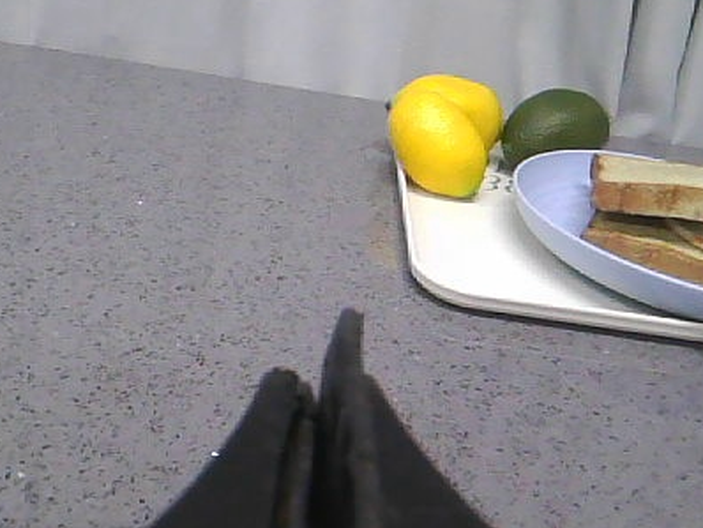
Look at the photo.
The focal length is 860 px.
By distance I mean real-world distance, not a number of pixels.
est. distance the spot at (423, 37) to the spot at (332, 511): 69.4 cm.
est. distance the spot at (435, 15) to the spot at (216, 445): 50.1 cm.
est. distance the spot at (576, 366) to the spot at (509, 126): 25.5 cm.
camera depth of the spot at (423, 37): 75.0 cm.
